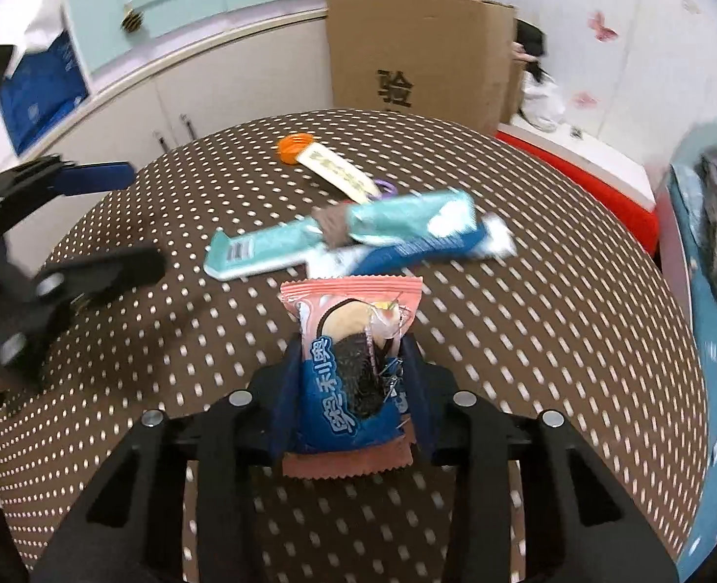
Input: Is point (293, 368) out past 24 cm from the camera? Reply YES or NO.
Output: NO
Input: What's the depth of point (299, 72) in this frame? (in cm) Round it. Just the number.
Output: 65
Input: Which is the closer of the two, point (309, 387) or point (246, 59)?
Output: point (309, 387)
